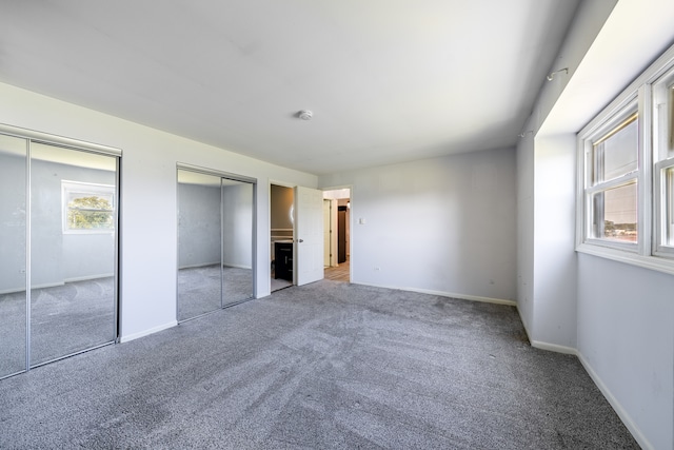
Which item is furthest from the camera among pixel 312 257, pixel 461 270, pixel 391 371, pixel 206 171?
pixel 312 257

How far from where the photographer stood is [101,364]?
2.32 meters

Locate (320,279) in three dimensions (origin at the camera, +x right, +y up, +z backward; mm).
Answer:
(-389, -1304, -5840)

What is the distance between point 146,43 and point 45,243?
2268mm

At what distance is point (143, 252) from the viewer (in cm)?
295

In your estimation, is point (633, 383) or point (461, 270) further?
point (461, 270)

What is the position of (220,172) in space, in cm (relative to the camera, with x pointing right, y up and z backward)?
(-180, 81, -379)

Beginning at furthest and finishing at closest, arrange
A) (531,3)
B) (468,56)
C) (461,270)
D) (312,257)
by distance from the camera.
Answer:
(312,257)
(461,270)
(468,56)
(531,3)

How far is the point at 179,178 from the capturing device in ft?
11.0

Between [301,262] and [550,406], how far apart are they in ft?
14.1

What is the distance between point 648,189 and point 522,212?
1796 mm

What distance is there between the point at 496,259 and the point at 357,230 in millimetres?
2595

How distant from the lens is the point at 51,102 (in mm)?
2305

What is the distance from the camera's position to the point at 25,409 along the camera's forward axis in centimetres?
174

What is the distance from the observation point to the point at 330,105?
8.16 feet

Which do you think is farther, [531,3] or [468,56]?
[468,56]

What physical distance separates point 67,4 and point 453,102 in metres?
2.85

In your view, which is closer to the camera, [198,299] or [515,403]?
[515,403]

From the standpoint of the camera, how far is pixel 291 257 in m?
5.86

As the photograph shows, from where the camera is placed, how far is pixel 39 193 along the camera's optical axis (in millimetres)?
2342

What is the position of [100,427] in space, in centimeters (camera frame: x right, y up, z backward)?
(-153, -131, -158)

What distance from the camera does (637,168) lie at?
1645mm

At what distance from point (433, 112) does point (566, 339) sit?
2.69 metres
